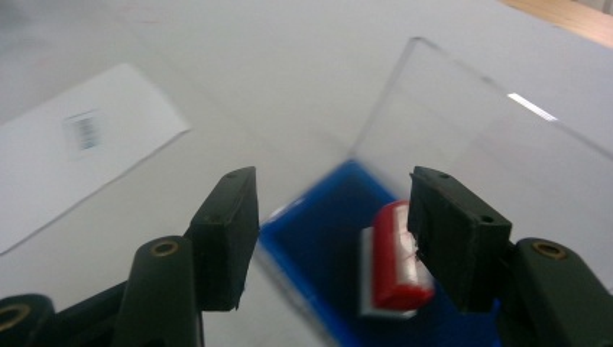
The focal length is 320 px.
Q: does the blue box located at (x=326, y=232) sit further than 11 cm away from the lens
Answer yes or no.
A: yes
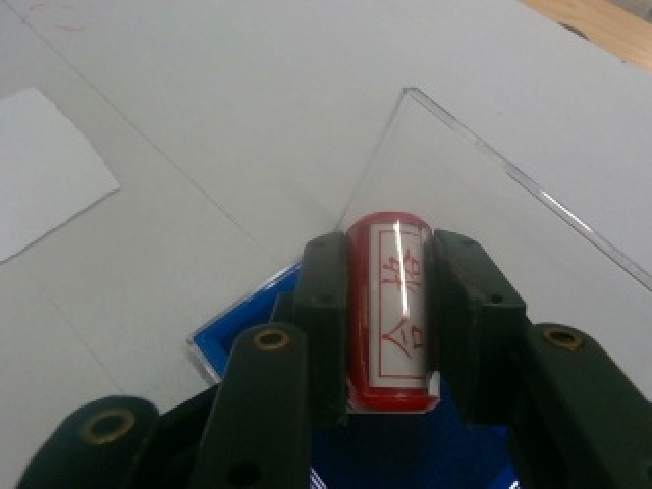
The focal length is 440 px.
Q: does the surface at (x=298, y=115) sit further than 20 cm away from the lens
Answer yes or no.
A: yes
